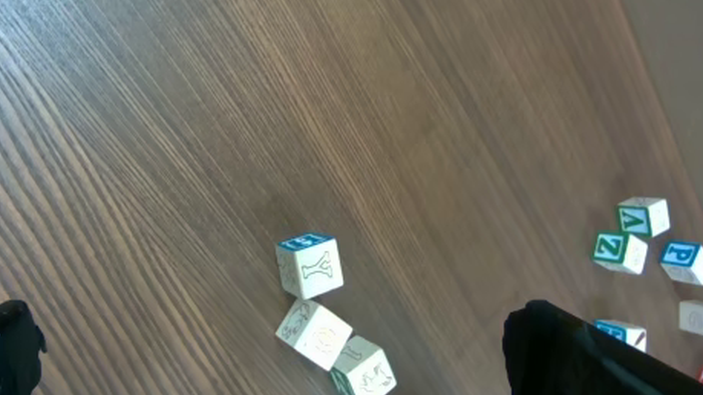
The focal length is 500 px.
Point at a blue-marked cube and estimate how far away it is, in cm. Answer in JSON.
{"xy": [685, 259], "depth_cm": 49.5}
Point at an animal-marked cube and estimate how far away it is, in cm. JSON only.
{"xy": [307, 256], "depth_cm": 29.7}
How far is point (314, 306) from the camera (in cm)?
30.3
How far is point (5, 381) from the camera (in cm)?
8.6
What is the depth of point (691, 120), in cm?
50.6
